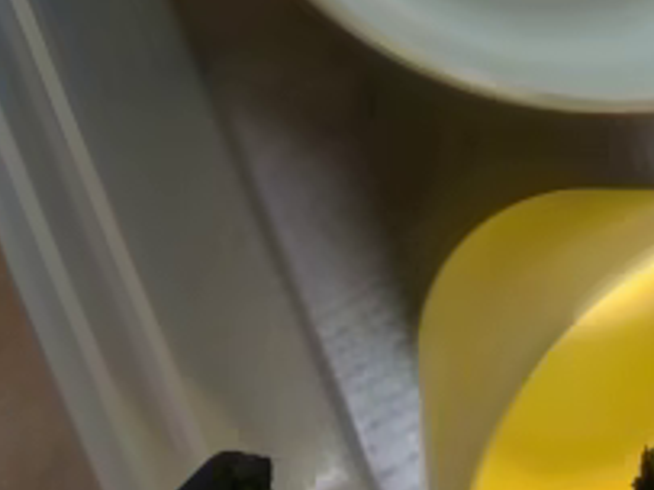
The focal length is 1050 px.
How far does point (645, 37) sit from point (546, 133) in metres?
0.042

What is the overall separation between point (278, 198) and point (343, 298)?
0.072 ft

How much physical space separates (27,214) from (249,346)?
0.153ft

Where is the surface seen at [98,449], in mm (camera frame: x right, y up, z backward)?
(-41, -37, -200)

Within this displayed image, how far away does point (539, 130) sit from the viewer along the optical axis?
0.194 metres

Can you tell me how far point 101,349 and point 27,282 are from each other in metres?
0.018

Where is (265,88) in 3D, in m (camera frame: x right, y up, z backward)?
(-0.011, 0.029, -0.192)

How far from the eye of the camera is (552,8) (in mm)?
170

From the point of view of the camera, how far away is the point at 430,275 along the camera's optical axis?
0.197 m

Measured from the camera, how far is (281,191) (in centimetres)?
19.4

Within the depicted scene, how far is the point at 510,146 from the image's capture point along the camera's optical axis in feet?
0.637

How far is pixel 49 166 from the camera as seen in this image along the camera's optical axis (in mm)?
193

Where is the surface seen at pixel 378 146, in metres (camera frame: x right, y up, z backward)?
(0.010, 0.018, -0.194)

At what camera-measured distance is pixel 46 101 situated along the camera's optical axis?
191 mm

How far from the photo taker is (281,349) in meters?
0.198

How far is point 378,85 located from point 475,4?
0.028 metres

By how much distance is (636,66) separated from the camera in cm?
14.2
